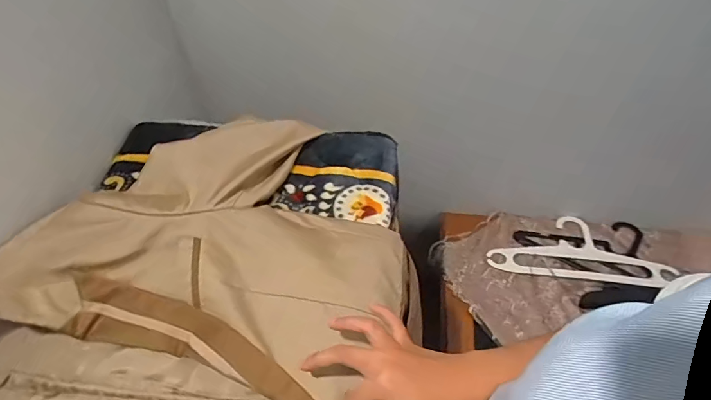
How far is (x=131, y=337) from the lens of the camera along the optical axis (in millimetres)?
470

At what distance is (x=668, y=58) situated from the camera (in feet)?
1.680

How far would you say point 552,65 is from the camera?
1.774 ft

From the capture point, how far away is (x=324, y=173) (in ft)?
2.018

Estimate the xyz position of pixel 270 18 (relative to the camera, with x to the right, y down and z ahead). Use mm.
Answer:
(-118, -252, 620)

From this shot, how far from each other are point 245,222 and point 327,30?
0.918 feet

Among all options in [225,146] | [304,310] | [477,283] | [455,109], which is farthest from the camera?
[477,283]

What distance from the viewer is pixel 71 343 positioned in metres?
0.484

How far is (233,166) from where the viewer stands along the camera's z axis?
59.4cm

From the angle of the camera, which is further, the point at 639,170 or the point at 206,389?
the point at 639,170

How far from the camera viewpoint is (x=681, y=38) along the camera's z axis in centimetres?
48.2

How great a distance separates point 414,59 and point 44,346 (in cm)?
55.0

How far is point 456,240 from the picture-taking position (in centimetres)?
106.6

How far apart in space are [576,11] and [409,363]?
375mm

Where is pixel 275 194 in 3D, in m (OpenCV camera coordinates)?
(-0.107, -0.007, 0.598)

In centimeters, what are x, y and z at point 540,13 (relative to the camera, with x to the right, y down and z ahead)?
(18.8, -19.0, 45.3)

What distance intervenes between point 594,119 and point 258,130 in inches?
18.47

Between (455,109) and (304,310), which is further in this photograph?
(455,109)

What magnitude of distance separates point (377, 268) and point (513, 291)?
0.586 metres

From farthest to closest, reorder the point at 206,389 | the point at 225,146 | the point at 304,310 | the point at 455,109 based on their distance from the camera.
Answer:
the point at 455,109, the point at 225,146, the point at 304,310, the point at 206,389

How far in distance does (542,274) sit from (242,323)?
76.8 centimetres

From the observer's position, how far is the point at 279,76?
0.734 m

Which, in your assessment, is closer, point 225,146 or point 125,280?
point 125,280
